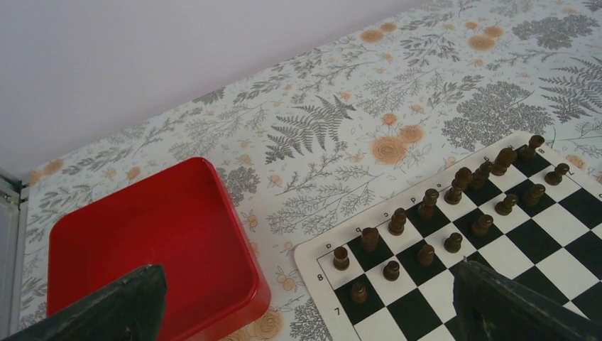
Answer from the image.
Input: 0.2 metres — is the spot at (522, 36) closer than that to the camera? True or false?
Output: false
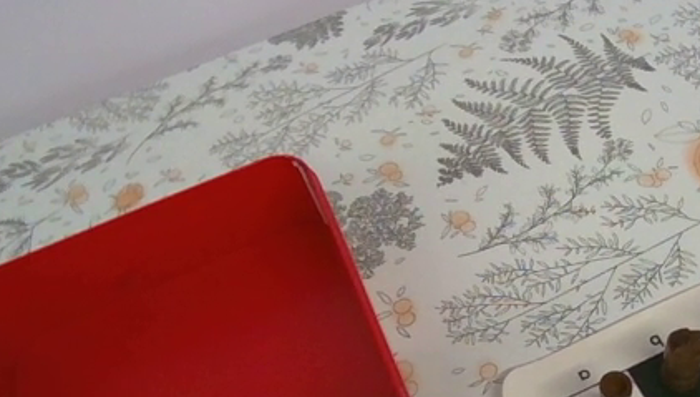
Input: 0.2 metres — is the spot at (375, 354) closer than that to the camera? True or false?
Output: false
